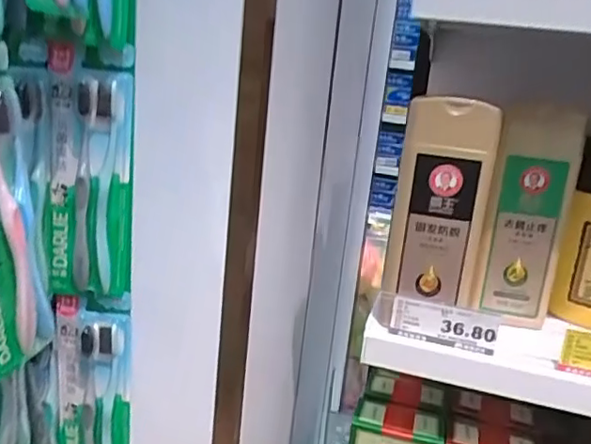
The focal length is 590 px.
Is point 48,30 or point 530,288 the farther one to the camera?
point 530,288

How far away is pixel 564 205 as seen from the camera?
0.570 metres

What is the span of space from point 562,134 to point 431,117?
4.80 inches

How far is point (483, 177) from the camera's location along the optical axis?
20.10 inches

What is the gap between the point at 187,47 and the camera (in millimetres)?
508

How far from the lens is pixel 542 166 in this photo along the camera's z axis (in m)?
0.542

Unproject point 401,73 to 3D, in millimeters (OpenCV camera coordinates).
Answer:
(495, -690, 2771)

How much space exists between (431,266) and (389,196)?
7.840 feet

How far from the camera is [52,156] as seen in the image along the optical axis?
518mm

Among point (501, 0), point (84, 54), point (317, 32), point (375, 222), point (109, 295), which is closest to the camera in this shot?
point (501, 0)

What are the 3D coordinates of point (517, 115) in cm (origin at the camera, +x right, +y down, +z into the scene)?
(19.3, -9.3, 51.6)

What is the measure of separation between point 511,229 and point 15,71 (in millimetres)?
448

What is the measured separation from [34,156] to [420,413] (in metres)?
0.444

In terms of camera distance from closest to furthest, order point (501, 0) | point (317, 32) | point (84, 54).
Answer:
point (501, 0)
point (84, 54)
point (317, 32)

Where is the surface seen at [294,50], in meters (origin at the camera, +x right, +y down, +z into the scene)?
(-0.001, -0.275, 0.952)

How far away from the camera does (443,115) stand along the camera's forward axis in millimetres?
507

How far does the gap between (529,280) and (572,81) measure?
23.9 cm

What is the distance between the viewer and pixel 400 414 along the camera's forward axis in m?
0.622

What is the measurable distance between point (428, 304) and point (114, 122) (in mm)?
320

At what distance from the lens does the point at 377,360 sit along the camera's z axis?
538 mm

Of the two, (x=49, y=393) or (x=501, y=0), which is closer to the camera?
(x=501, y=0)

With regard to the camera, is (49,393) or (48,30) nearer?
(48,30)

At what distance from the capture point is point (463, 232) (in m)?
0.518
